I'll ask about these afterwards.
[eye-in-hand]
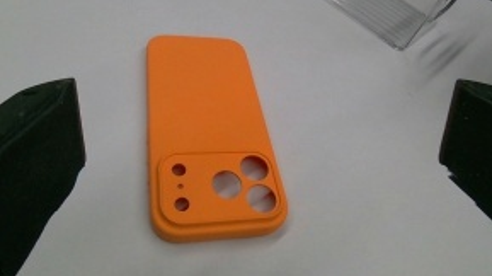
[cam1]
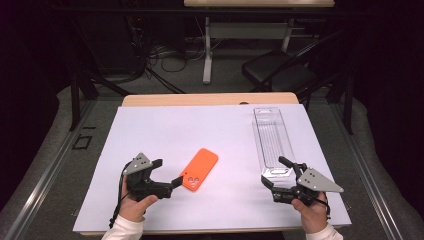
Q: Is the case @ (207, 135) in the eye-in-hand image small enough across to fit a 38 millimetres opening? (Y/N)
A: N
